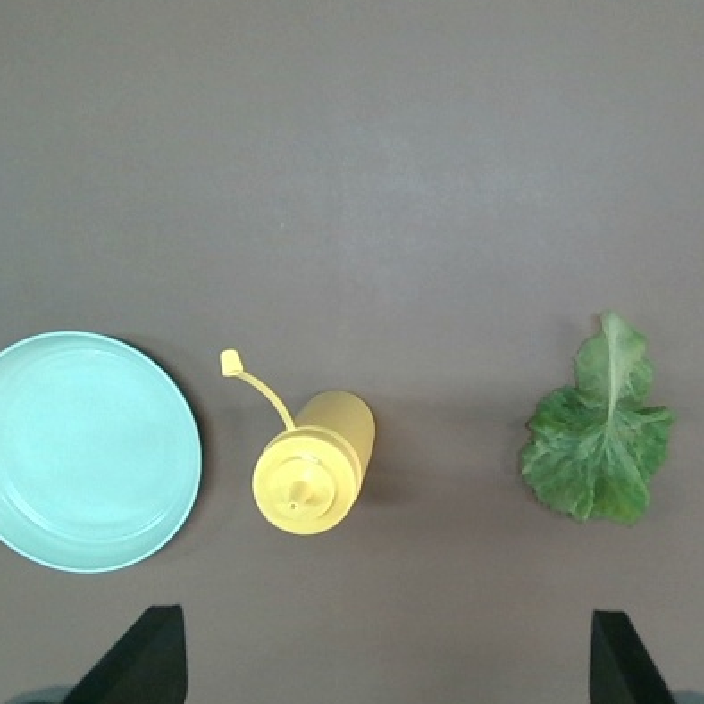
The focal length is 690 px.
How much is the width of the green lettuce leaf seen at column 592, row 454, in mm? ~105 millimeters
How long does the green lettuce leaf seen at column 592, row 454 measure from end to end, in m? ~0.158 meters
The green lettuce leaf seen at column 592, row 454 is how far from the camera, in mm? ~555 millimeters
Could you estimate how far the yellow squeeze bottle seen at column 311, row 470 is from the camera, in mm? ~397 millimeters
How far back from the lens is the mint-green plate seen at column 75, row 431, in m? ~0.562 meters
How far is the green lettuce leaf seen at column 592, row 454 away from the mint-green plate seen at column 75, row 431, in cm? ~42.0 centimeters
